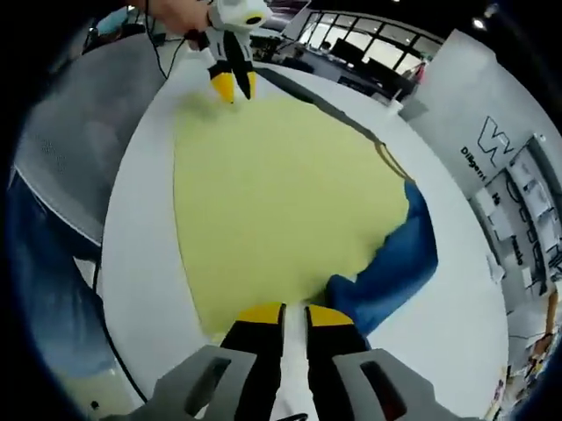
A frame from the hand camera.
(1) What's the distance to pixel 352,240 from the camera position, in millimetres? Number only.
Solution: 201
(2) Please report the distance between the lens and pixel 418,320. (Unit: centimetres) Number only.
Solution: 17.3
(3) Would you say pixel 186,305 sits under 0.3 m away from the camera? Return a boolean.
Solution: True
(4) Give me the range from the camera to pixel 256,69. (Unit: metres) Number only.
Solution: 0.451
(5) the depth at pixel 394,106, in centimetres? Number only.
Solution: 77.1
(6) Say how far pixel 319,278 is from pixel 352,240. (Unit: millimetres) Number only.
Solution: 65
